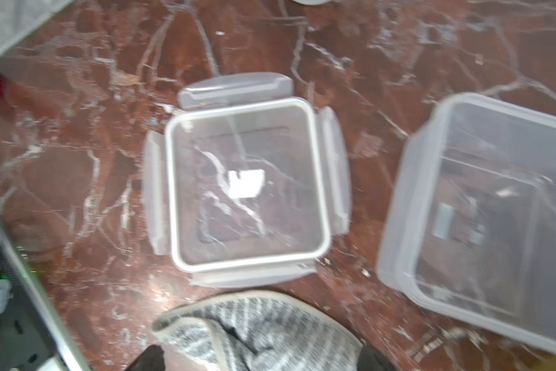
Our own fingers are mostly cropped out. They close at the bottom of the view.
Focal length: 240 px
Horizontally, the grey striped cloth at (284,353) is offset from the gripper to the right.
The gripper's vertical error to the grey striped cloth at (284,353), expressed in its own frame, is 0.126 meters down.
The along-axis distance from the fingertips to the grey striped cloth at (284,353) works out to 0.092 meters.
